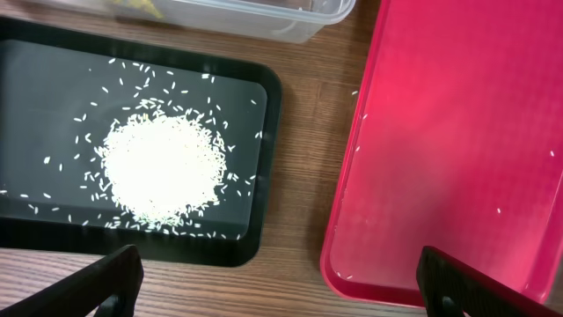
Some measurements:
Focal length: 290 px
What's the left/right, up/down, in/out move that gets the jaws onto the black tray located at x=49, y=89 (cm)?
left: 21.4 cm, then up: 1.6 cm, then forward: 19.1 cm
In the approach direction, what's the distance between the fingertips and the red tray located at x=452, y=166 (cm)?
22.0 cm
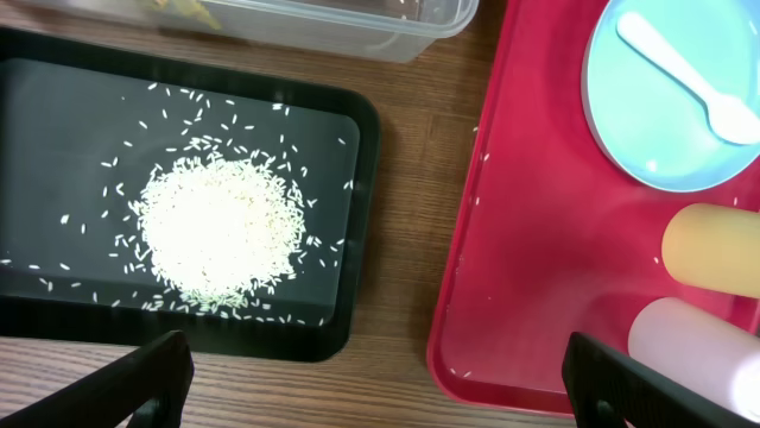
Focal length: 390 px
What's the left/right, up/down, in/out move that gets the jaws onto the black tray located at x=77, y=100 (cm)?
left: 20.8 cm, then up: 2.8 cm, then forward: 19.9 cm
In the approach direction, what's the distance between the fingertips and the white spoon (cm)?
25.6 cm
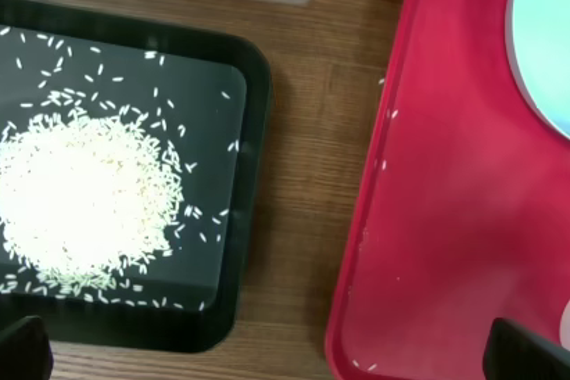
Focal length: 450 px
In the approach direction, what's the distance between the fingertips and the red tray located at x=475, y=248 (cm)?
20.2 cm
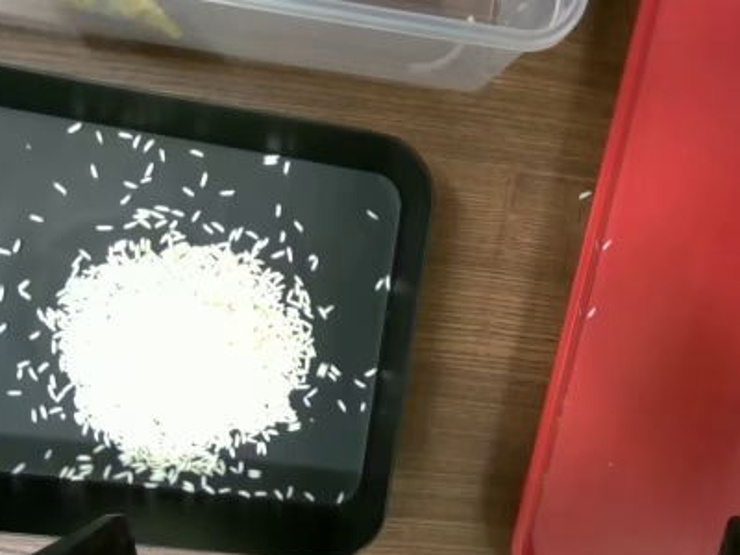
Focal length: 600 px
In the approach direction, what's the distance between the fingertips and the red serving tray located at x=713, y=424 (cm)?
20.1 cm
